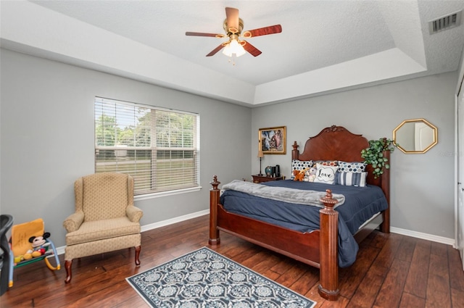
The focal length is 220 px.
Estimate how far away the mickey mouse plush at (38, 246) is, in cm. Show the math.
Endpoints: (44, 232), (44, 254)
Physical size ~ 23.8 cm
Size in pixels = 254 - 232 = 22 px
Depth = focal length * physical size / size in pixels = 220 * 23.8 / 22 = 238.0 cm
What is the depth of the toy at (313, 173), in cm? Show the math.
Endpoints: (313, 166), (312, 181)
Physical size ~ 28.8 cm
Size in pixels = sqrt((313 - 312)**2 + (181 - 166)**2) = 15 px
Depth = focal length * physical size / size in pixels = 220 * 28.8 / 15 = 422.4 cm
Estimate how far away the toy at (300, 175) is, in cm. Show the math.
Endpoints: (293, 170), (308, 170)
Physical size ~ 28.9 cm
Size in pixels = 308 - 293 = 15 px
Depth = focal length * physical size / size in pixels = 220 * 28.9 / 15 = 423.9 cm
